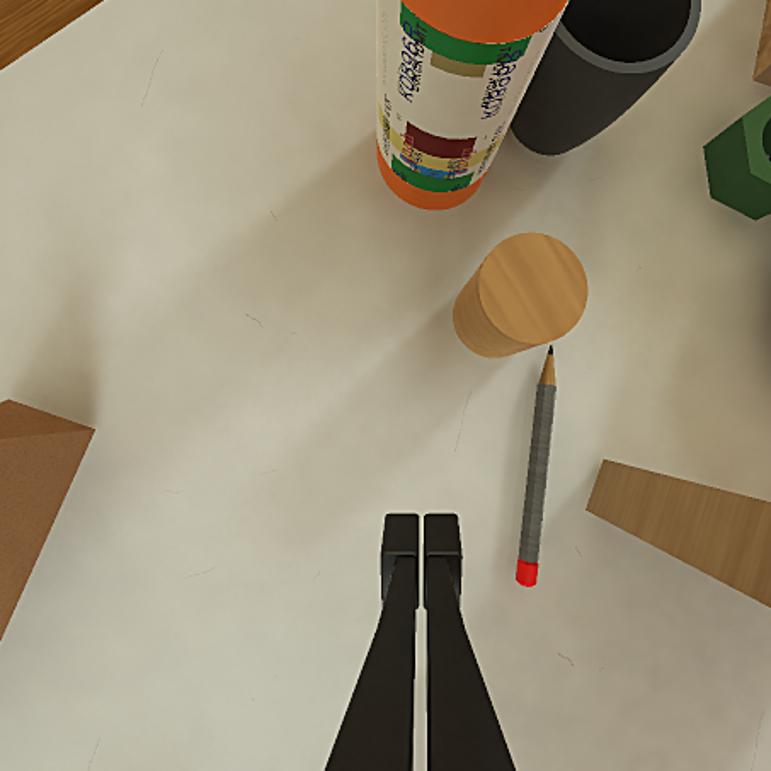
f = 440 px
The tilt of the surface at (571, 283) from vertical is 90 degrees.
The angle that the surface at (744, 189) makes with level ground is 90 degrees.
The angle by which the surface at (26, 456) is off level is 90 degrees.
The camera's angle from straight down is 2 degrees.
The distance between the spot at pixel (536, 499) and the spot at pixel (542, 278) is 8 centimeters.
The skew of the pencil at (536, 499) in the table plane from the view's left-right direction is 82 degrees.
